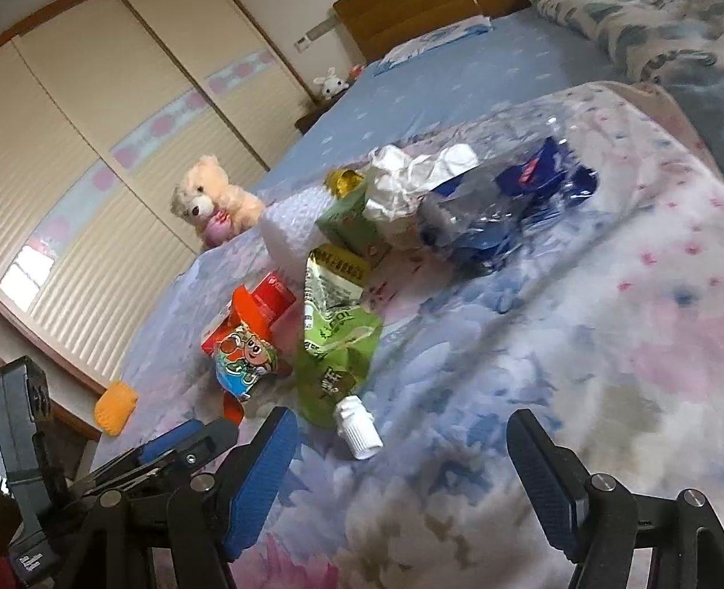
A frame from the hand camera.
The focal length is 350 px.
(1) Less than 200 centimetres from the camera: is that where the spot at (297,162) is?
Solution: yep
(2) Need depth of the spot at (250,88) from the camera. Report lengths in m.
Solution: about 1.931 metres
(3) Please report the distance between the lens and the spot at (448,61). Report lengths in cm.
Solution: about 104.5 centimetres
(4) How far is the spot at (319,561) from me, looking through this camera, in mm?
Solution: about 125 millimetres
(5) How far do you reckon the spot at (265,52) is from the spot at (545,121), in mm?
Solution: about 2561 millimetres
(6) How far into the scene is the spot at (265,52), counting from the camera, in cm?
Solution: about 203.5 centimetres
